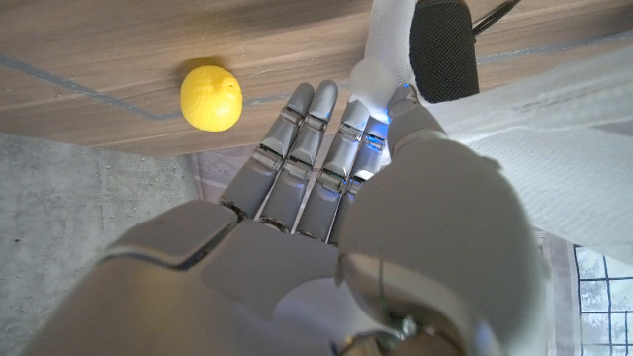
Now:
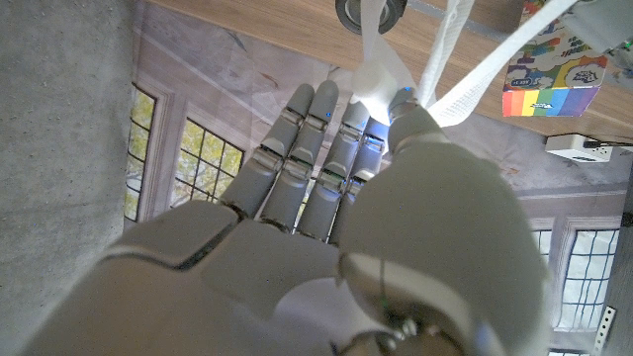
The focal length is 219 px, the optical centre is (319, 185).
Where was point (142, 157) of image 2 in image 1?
hidden
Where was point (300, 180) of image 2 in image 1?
moved
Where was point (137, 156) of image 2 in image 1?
hidden
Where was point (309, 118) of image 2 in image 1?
moved
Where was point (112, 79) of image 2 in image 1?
hidden
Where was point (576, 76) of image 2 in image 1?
out of view
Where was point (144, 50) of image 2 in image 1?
[207, 192]
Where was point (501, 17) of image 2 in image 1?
[615, 23]
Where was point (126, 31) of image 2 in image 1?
[189, 175]
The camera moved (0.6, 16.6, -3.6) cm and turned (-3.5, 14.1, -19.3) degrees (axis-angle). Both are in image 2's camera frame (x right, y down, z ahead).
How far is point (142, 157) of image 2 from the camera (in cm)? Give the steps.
In image 1: hidden, so can't triangulate
Estimated depth ≈ 56.5 cm
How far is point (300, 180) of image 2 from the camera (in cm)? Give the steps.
In image 1: it moved, so can't triangulate
Estimated depth ≈ 10.6 cm
